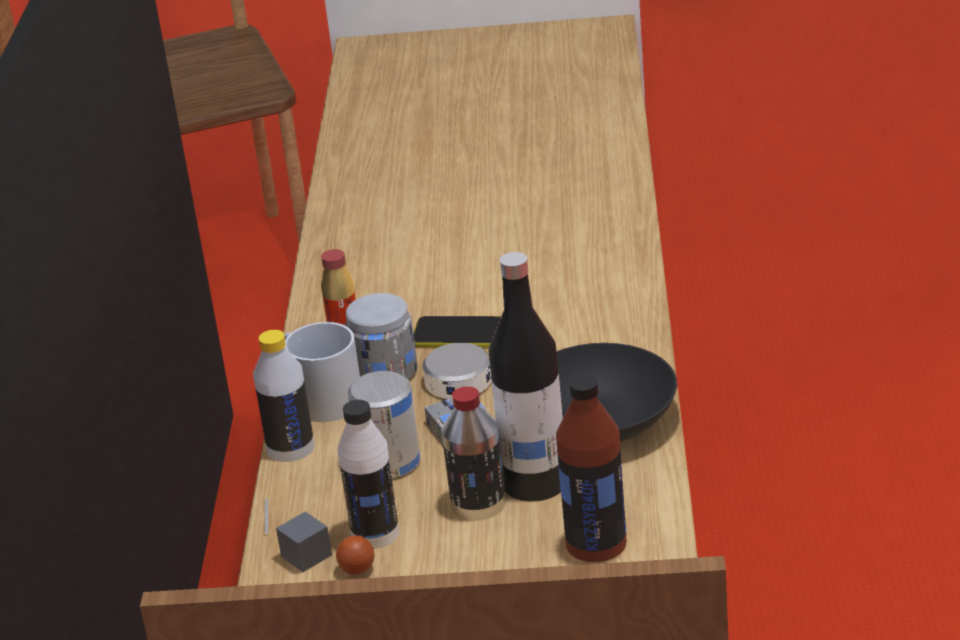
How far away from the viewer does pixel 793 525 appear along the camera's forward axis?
11.605ft

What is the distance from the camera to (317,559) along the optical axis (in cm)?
231.3

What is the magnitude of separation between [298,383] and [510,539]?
0.326 metres

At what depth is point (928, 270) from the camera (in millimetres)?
4197

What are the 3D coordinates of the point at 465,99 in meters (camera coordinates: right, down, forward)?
(-0.023, -0.350, 3.291)

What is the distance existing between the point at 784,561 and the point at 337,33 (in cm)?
116.9

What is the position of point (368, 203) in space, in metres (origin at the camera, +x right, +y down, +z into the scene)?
(-0.163, -0.170, 3.025)

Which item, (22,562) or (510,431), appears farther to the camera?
(22,562)

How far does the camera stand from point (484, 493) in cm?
233.8

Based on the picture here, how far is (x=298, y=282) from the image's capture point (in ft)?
9.350

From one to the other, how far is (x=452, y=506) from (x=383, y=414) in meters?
0.132

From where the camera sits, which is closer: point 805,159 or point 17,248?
point 17,248

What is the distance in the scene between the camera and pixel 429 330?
269.7 cm

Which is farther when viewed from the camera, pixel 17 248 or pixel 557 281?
pixel 557 281

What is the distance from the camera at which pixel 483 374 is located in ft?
8.408

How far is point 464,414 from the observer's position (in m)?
2.301

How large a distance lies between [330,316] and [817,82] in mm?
2580
